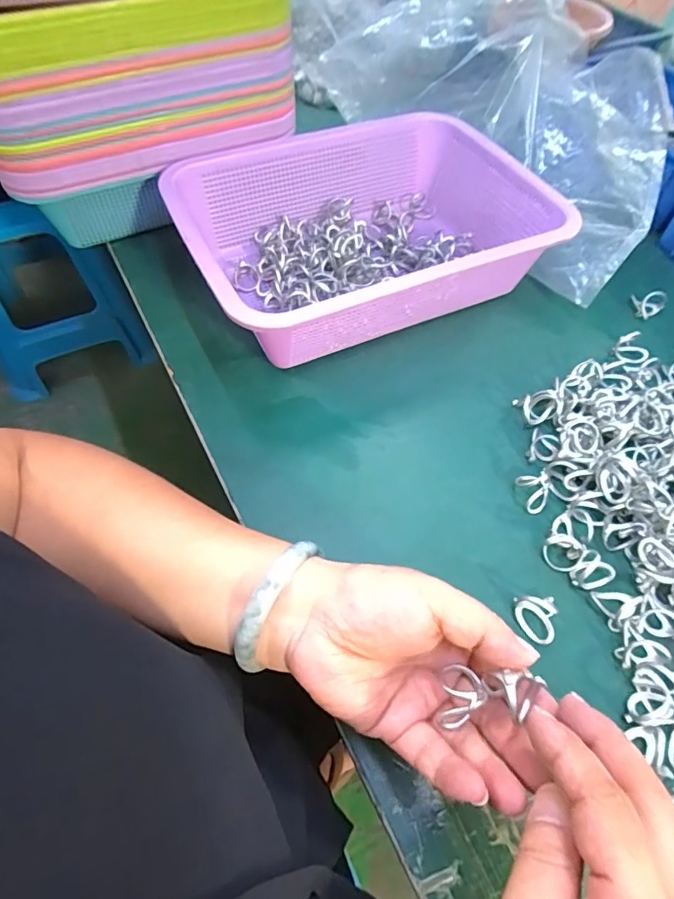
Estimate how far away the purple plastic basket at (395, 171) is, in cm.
42.8
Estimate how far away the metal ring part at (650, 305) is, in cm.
44.2
